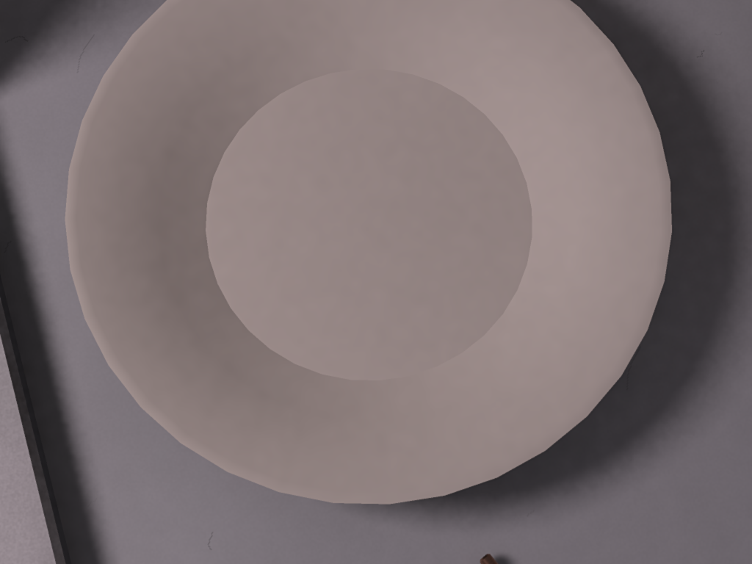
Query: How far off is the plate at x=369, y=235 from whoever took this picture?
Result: Around 15.8 in.
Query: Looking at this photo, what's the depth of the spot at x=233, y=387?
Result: The depth is 15.0 in.
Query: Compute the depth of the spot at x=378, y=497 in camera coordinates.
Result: About 14.3 in.
